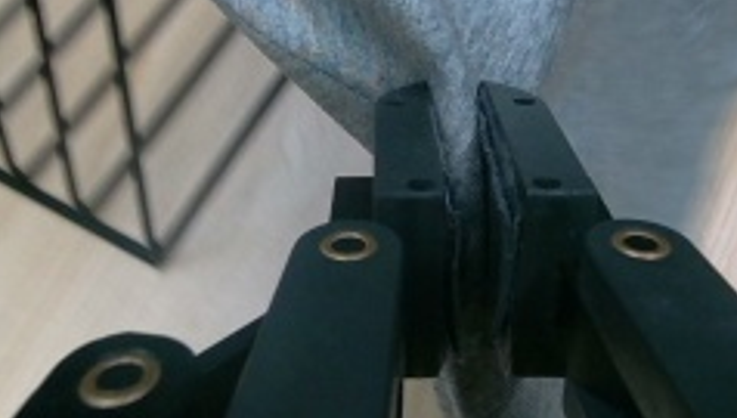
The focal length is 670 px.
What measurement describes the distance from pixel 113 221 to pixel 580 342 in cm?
19.3

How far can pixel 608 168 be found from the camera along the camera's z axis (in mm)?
185

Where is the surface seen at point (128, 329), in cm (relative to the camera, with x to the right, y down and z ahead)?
(-7.5, 3.7, 21.8)

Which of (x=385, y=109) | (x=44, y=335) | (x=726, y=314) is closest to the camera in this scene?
(x=726, y=314)

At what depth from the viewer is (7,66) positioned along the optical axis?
27.1 centimetres

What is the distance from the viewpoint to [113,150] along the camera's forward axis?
248 mm

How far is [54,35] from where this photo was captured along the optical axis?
0.276m

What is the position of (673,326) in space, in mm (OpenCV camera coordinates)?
(28, 11, 60)

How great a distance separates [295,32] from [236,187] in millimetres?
128

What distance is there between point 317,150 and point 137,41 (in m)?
0.094

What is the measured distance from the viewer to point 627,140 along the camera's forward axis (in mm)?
189

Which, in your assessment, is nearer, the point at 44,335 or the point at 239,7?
the point at 239,7

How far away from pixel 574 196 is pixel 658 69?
13.7 cm

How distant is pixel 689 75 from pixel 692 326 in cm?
16.5

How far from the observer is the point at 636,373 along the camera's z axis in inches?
2.39

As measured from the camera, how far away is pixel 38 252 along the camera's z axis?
23.5 cm

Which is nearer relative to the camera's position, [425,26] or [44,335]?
[425,26]

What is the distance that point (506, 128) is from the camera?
94 mm

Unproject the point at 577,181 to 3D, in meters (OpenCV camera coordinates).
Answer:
(0.026, -0.003, 0.082)

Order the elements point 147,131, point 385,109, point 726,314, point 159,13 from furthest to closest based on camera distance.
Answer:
point 159,13, point 147,131, point 385,109, point 726,314

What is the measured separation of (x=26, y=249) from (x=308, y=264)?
0.645ft

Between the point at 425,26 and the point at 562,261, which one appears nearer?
the point at 562,261

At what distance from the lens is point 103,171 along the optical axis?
0.244 meters
